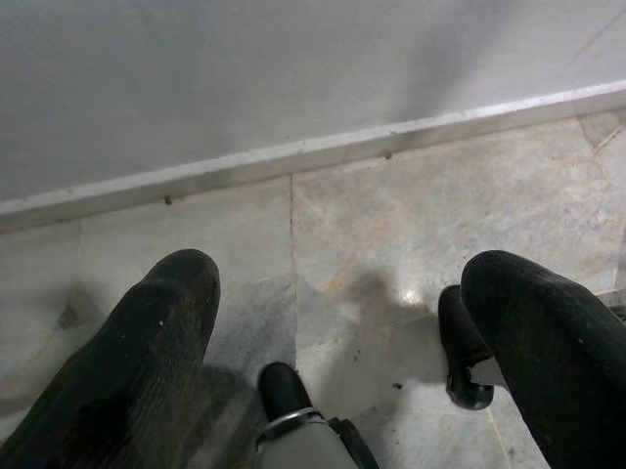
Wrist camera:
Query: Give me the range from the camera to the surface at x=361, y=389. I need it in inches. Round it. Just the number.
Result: 25
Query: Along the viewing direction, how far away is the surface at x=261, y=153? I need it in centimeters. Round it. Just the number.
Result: 60
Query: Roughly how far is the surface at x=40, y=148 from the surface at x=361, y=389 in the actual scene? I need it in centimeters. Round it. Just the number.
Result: 55
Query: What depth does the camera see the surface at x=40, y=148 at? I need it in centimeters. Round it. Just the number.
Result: 45
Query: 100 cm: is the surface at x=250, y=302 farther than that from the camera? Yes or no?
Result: no
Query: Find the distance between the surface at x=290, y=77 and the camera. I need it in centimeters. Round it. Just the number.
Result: 43
